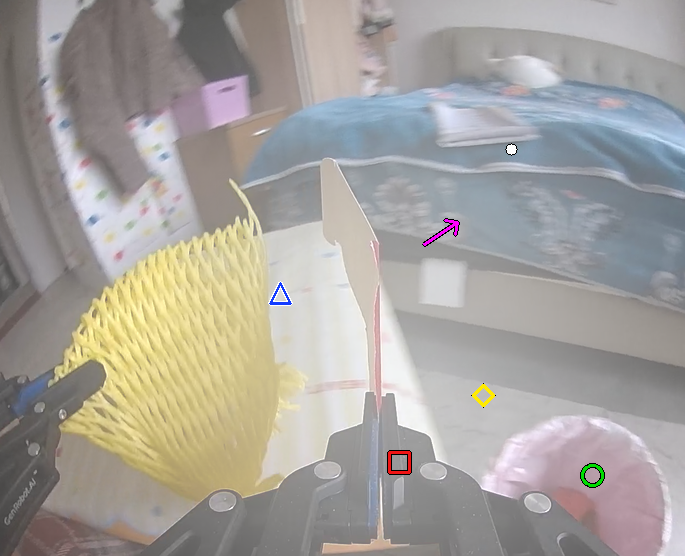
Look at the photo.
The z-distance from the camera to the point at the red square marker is 0.075 m.
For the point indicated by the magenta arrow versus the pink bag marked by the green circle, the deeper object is the point indicated by the magenta arrow.
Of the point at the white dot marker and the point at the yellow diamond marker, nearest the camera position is the point at the white dot marker.
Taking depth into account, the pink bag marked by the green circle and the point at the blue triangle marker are 0.495 m apart.
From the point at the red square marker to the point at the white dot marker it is 0.492 m.
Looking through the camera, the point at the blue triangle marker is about 0.394 m away.
